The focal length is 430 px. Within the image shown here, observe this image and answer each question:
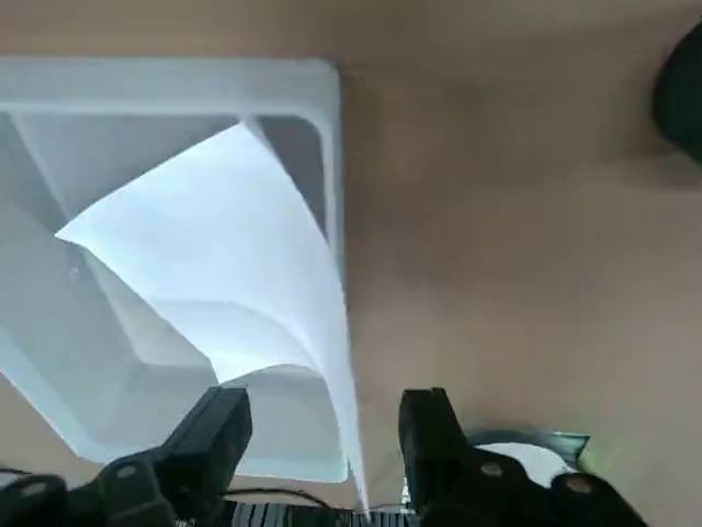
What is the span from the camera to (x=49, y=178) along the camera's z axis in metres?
0.31

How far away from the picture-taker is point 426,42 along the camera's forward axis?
0.23m

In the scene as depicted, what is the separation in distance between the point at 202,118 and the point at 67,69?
0.07 m

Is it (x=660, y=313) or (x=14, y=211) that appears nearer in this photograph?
(x=14, y=211)

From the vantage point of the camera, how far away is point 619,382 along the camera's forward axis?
409 millimetres

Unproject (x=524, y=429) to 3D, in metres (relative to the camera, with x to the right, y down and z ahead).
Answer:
(0.192, 0.183, 0.476)

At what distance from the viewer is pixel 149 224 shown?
1.064 feet

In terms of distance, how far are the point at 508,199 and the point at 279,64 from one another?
0.561ft

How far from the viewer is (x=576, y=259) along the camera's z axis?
0.32m

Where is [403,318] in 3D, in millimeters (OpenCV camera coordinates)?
(43, 45, 375)

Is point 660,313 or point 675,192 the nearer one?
point 675,192

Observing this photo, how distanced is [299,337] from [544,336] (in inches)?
8.66

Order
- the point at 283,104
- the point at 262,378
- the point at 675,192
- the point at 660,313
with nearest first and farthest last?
the point at 283,104
the point at 675,192
the point at 660,313
the point at 262,378

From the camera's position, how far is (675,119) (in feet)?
0.77

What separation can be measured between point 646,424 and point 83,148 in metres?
0.58

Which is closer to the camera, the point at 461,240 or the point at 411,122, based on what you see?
the point at 411,122

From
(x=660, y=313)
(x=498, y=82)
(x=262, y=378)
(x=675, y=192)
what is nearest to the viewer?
(x=498, y=82)

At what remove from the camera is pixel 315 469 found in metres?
0.36

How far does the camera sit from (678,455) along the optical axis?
1.590 feet

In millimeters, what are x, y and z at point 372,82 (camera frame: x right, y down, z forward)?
(11, -109, 248)

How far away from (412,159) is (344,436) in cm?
22.2

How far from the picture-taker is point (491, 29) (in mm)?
225

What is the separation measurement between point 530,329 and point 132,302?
0.36m
